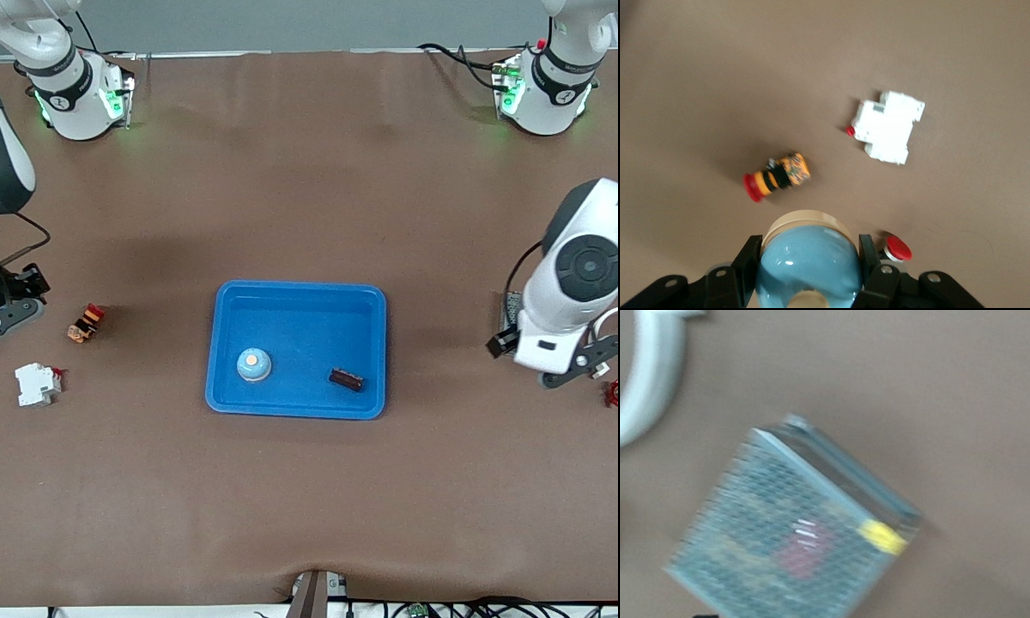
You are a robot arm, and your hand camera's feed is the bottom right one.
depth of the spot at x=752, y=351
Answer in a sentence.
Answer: The spot at x=752, y=351 lies at roughly 13.1 inches from the camera.
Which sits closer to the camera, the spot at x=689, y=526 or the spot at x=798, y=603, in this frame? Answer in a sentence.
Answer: When the spot at x=689, y=526 and the spot at x=798, y=603 are compared by distance to the camera, the closer is the spot at x=798, y=603.
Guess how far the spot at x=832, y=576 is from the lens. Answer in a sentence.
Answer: From the lens, the spot at x=832, y=576 is about 11.8 inches away.
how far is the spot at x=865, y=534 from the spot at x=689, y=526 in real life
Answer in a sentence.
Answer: Going straight from the spot at x=689, y=526 to the spot at x=865, y=534 covers 5.5 inches.
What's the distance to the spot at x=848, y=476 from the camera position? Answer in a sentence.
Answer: From the viewpoint of this photo, the spot at x=848, y=476 is 12.2 inches away.
